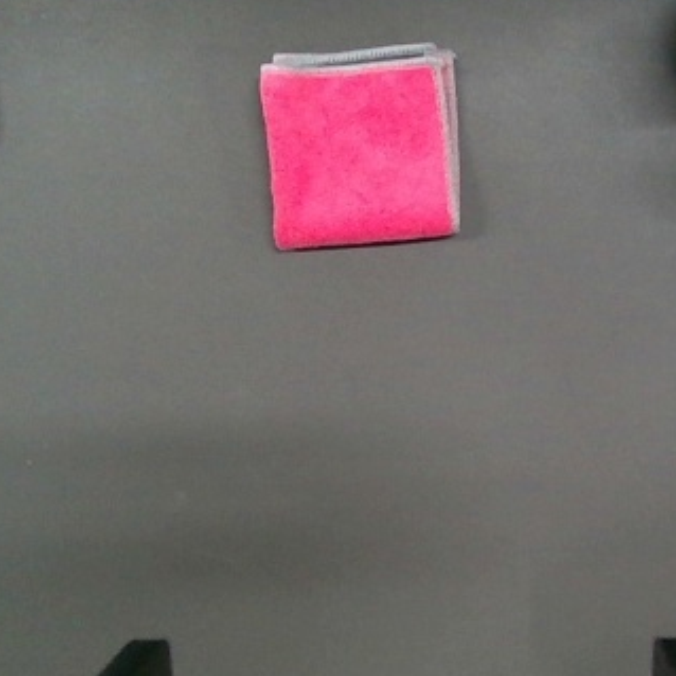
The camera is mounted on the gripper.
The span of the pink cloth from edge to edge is 12.0 centimeters.
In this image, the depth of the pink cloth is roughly 52.8 centimeters.
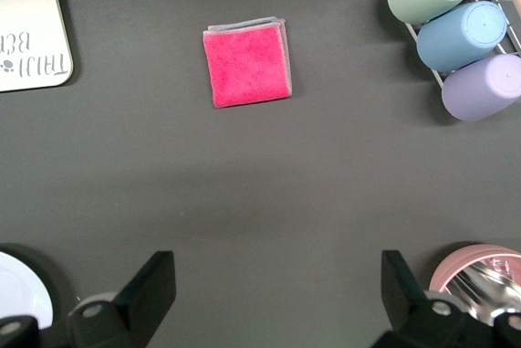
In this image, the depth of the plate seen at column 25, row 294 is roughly 60.7 centimeters.
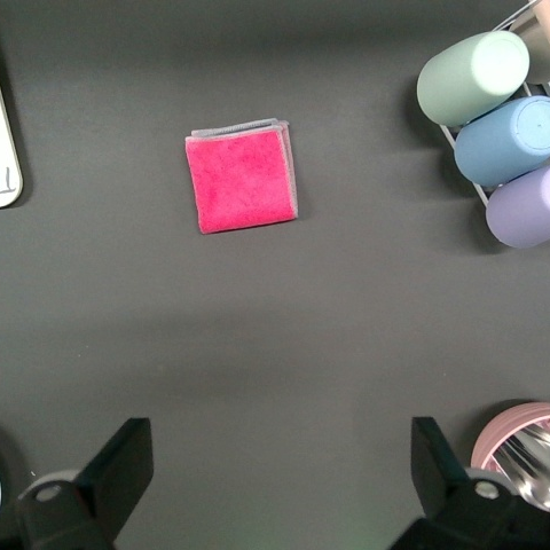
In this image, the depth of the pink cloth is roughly 53.3 centimeters.
